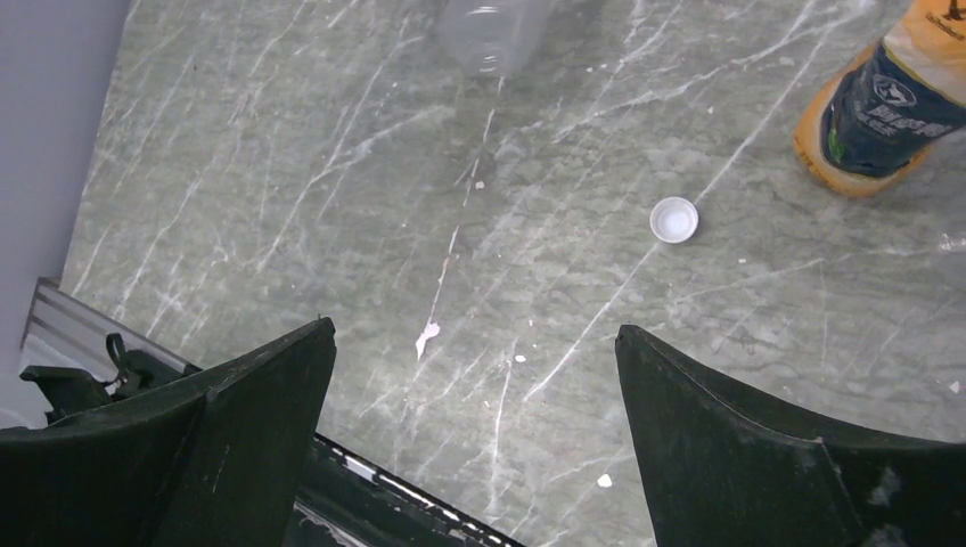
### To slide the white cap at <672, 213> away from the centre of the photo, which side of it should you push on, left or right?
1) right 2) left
2

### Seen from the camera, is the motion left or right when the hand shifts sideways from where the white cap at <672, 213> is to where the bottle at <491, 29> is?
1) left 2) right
1

